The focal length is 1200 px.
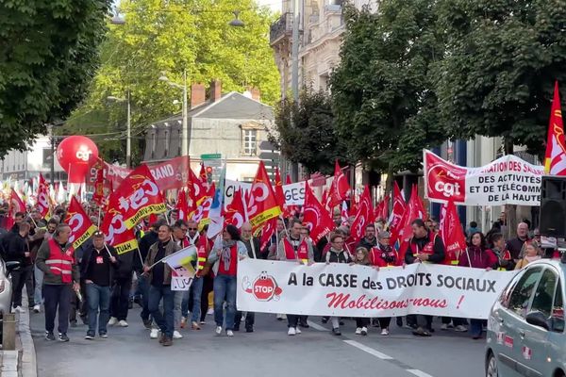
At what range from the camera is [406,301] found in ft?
56.9

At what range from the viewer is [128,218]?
1827 centimetres

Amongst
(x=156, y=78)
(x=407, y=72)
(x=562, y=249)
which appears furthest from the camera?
(x=156, y=78)

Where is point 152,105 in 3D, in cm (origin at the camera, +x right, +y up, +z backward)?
(-772, 493, -7069)

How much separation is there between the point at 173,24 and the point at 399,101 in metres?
37.4

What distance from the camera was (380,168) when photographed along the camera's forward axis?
119 feet

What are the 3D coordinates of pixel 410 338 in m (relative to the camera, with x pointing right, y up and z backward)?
(1.80, -2.12, -16.89)

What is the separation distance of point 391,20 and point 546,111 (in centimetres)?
983

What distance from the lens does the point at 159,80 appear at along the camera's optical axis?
219ft

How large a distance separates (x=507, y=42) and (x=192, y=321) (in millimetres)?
7568

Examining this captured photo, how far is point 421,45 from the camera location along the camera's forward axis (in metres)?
30.9

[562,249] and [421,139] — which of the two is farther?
[421,139]

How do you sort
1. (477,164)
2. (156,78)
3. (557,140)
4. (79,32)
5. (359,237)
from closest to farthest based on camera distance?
(557,140) → (79,32) → (359,237) → (477,164) → (156,78)

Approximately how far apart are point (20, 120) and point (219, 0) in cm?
5076

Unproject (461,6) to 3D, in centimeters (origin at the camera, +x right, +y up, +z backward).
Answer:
(330, 337, -2212)

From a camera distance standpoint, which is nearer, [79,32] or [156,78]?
[79,32]

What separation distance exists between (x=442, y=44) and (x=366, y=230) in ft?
42.6

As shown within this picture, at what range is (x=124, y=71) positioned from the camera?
69.1 metres

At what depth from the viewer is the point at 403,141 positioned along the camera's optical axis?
31141 millimetres

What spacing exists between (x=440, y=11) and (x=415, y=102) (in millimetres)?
8695

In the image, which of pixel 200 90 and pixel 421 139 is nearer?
pixel 421 139

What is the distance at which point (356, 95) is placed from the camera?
31844mm

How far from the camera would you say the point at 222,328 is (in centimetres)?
1766
